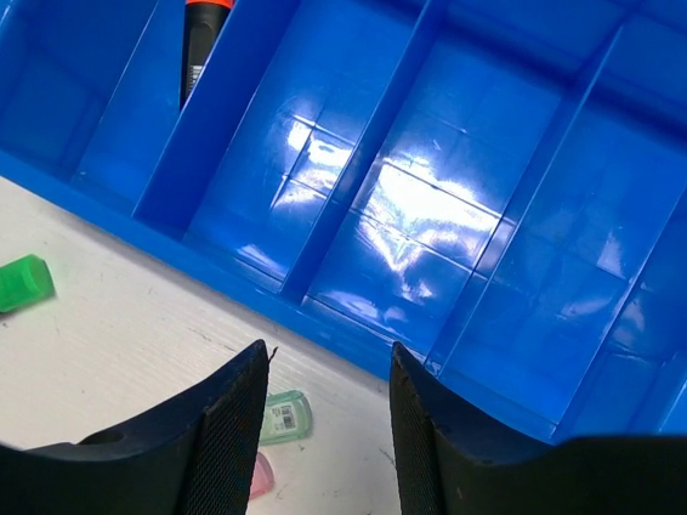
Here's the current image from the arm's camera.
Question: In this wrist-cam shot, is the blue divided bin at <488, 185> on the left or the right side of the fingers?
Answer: Right.

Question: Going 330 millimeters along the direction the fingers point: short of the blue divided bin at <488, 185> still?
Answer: Nope.

